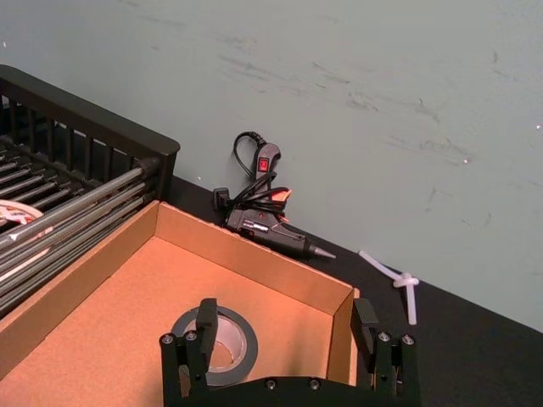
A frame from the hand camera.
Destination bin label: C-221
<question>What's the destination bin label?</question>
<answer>C-221</answer>
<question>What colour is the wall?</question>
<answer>The wall is pale grey-green.</answer>
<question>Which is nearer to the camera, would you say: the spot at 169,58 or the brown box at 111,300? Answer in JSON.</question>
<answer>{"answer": "brown box at 111,300"}</answer>
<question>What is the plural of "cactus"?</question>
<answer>Cacti or cactuses</answer>
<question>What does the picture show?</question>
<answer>A gripper is over an open cardboard box holding a roll of tape, with a corded glue gun, a knotted white strip and a black rack with metal rods nearby.</answer>
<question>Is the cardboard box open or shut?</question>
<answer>The cardboard box is open.</answer>
